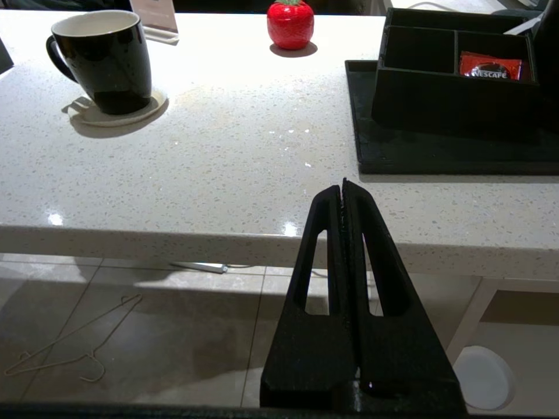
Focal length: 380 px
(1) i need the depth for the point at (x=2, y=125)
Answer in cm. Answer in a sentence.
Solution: It's about 44.2 centimetres away.
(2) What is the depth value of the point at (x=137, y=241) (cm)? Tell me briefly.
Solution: Roughly 32.1 centimetres.
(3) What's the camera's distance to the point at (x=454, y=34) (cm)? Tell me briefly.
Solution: Close to 38.7 centimetres.
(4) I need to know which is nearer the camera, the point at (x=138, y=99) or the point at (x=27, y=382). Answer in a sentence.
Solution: The nearer one is the point at (x=138, y=99).
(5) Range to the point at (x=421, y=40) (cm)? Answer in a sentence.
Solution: The point at (x=421, y=40) sits about 40.2 centimetres away.
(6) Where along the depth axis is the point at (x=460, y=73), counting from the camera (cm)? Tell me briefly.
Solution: About 38.0 centimetres from the camera.
